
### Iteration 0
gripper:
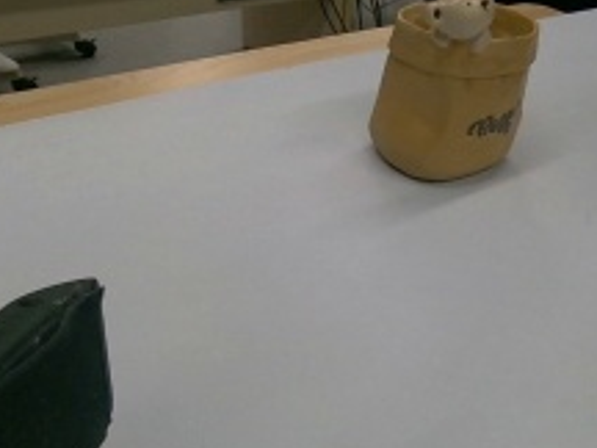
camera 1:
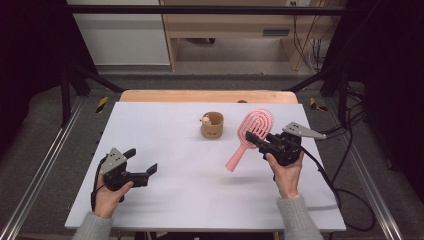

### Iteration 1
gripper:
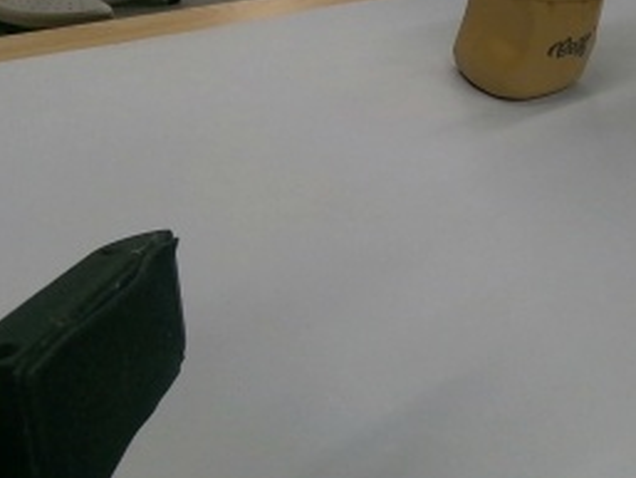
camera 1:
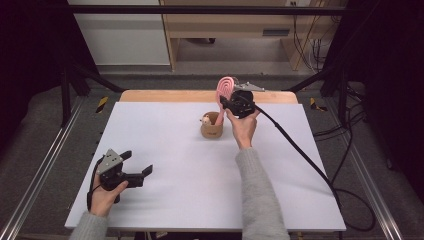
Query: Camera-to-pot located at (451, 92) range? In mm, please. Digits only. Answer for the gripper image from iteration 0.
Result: 302
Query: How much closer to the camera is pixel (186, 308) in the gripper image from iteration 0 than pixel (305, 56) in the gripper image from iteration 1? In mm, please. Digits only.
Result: 109
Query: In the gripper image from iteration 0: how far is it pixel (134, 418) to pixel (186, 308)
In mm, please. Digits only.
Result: 56
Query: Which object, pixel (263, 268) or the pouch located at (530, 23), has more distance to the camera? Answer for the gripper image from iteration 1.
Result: pouch located at (530, 23)
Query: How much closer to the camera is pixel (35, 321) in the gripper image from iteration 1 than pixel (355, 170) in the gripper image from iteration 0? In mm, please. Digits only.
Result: 277
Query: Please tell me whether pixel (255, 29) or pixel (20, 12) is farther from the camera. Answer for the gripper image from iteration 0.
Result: pixel (255, 29)
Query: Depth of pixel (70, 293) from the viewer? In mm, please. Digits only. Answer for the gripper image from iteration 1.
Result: 71
